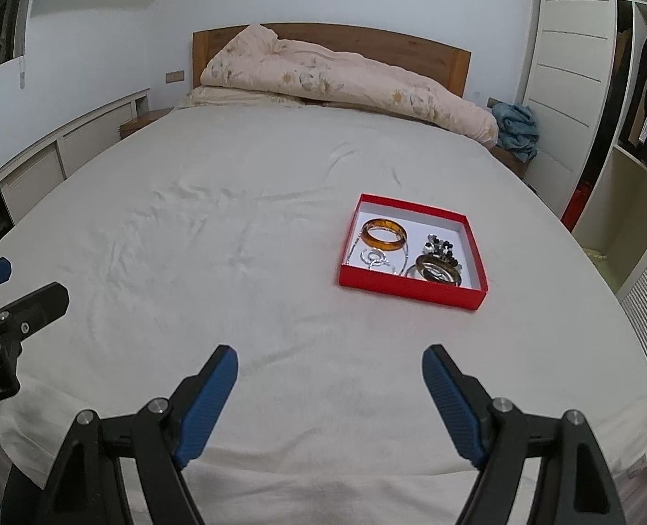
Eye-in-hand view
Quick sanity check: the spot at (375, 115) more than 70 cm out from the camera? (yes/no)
yes
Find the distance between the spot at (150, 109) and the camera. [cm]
169.3 cm
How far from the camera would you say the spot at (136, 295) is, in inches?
12.9 in
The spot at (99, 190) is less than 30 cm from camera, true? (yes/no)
no
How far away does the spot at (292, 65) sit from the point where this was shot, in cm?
123.9 cm
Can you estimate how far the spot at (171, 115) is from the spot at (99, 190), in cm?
90.0 cm
